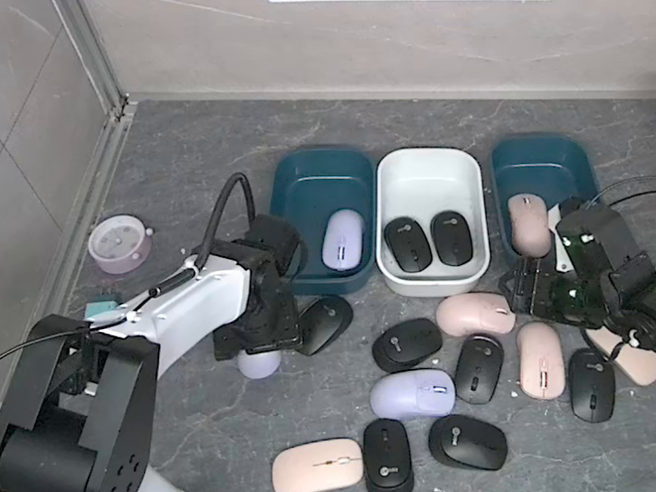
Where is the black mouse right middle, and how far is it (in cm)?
(590, 371), 87.3 cm
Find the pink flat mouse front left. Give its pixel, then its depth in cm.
(310, 467), 81.1 cm
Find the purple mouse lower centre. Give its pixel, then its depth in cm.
(416, 392), 84.7 cm
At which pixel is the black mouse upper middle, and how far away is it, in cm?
(401, 345), 89.5 cm
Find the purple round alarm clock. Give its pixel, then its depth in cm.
(118, 243), 100.2 cm
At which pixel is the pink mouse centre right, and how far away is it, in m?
(541, 359), 0.876 m
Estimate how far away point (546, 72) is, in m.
1.24
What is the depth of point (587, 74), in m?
1.25
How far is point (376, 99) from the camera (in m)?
1.23
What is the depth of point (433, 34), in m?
1.16
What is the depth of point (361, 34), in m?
1.17
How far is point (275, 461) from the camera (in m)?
0.82
